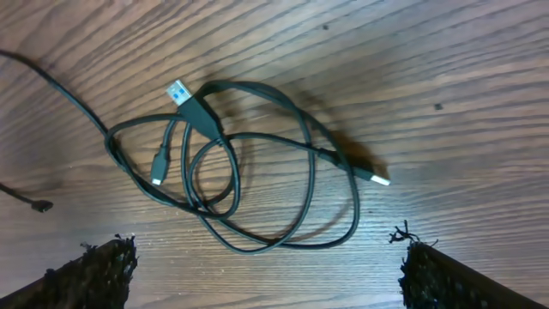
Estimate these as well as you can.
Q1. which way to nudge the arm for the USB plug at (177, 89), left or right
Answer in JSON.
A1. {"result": "left"}

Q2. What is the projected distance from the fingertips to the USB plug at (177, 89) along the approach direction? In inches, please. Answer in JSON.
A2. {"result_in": 3.6}

